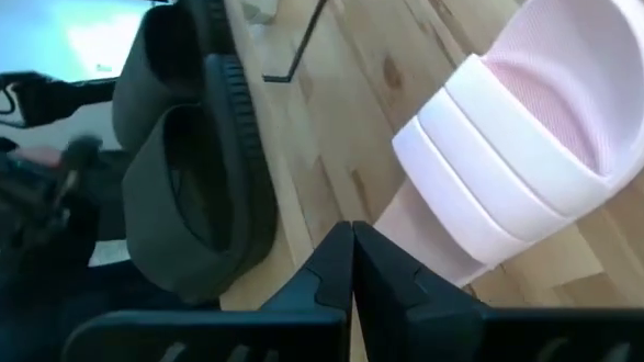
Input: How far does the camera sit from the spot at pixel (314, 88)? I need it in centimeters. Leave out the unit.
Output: 45.2
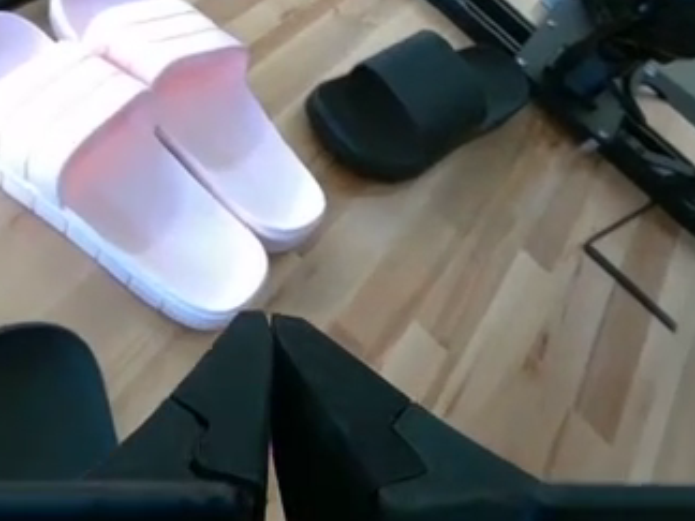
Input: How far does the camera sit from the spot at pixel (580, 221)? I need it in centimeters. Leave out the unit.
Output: 68.8
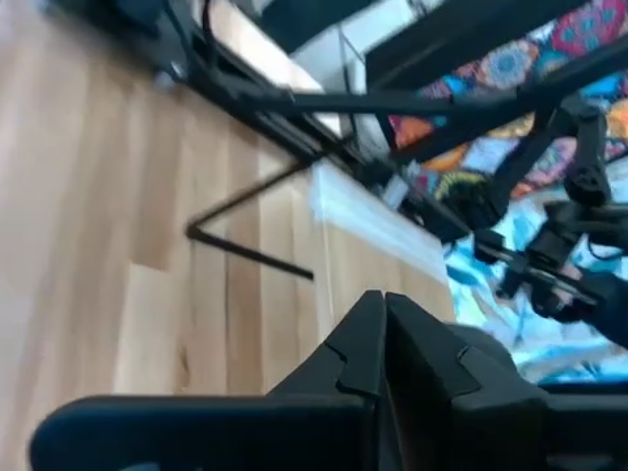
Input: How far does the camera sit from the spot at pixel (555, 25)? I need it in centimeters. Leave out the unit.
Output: 246.1
